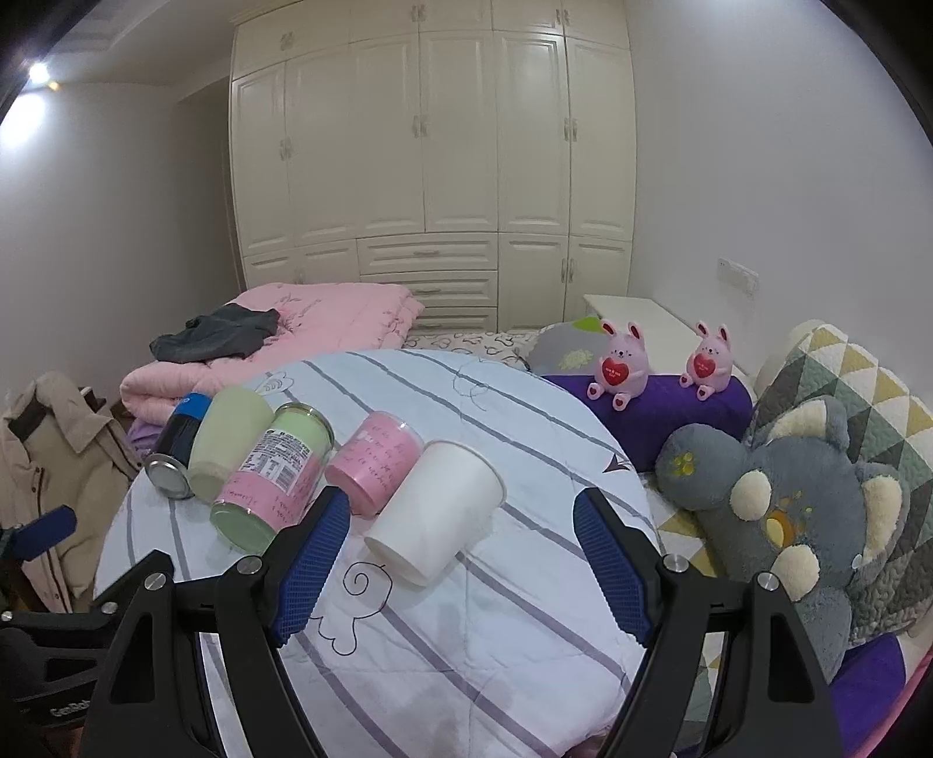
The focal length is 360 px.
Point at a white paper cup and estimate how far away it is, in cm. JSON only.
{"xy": [452, 490], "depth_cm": 22.7}
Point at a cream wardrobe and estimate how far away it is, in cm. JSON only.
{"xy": [445, 148], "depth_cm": 157.0}
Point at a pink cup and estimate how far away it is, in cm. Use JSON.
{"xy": [380, 453], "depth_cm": 27.2}
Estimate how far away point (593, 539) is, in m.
0.096
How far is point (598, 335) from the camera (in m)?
1.243
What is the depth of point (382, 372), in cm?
48.3
